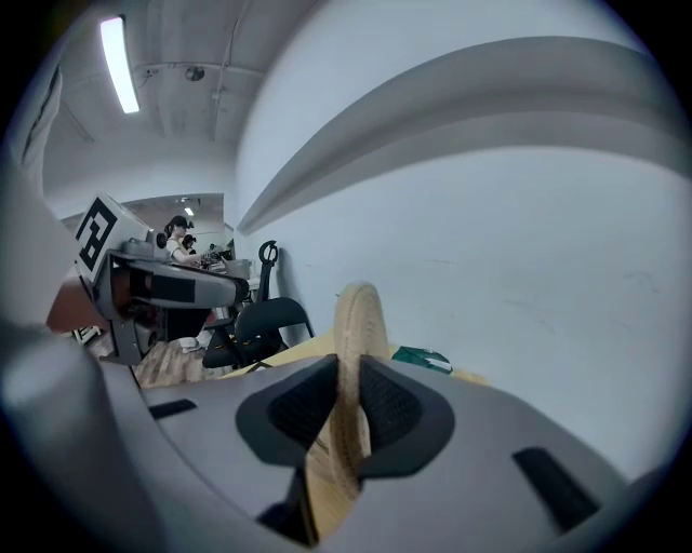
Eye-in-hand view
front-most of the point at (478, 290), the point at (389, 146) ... The point at (478, 290).
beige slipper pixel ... (356, 325)
